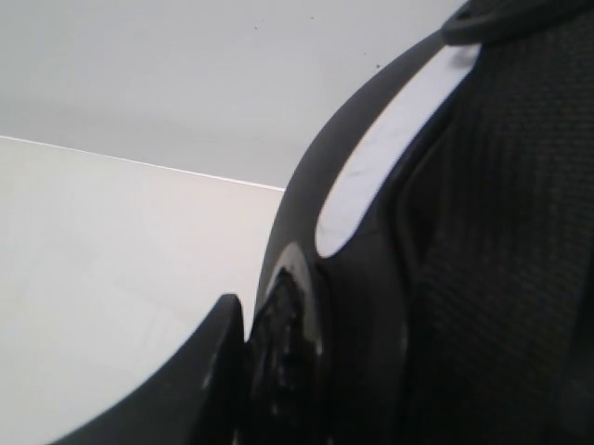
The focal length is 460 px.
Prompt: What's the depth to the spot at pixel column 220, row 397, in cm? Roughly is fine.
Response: About 7 centimeters from the camera.

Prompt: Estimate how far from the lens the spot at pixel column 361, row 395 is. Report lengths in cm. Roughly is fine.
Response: Looks like 7 centimeters.

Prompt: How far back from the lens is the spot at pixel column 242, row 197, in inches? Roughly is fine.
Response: Around 24 inches.

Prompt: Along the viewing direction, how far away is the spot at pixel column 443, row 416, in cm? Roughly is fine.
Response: Estimated at 6 centimeters.

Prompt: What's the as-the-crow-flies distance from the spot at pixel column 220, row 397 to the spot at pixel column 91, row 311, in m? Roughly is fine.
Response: I'd say 0.55 meters.

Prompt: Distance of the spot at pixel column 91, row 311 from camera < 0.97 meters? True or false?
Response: true

